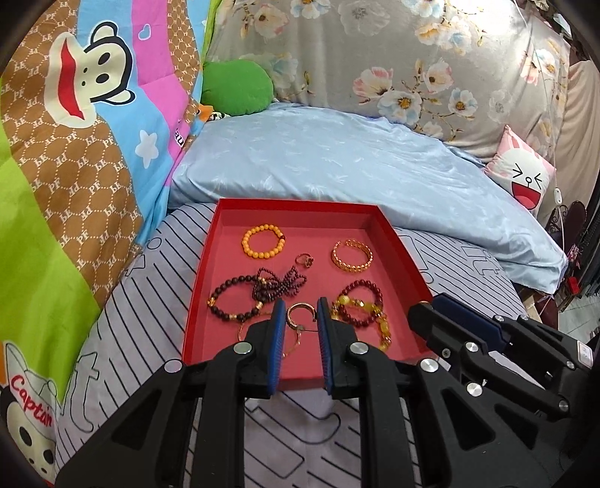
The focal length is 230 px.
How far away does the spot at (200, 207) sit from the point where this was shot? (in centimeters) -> 35.8 cm
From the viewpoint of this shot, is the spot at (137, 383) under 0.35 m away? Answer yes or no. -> yes
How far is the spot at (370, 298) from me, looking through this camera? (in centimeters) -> 26.0 cm
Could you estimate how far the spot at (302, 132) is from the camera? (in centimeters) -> 63.1 cm
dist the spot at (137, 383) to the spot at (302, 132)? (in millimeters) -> 687 mm
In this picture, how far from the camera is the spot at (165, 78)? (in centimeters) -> 32.0 cm
